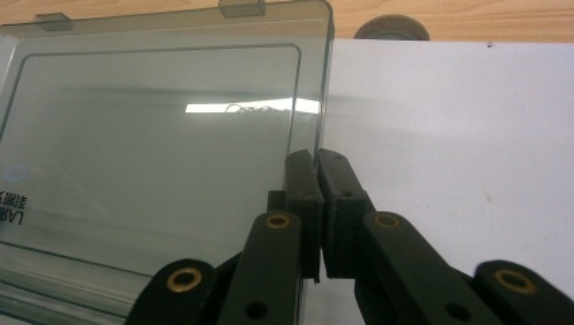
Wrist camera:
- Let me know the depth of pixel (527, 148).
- 0.139 meters
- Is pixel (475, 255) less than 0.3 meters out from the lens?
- yes
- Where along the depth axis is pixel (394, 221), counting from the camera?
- 0.072 meters
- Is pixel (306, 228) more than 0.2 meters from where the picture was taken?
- no
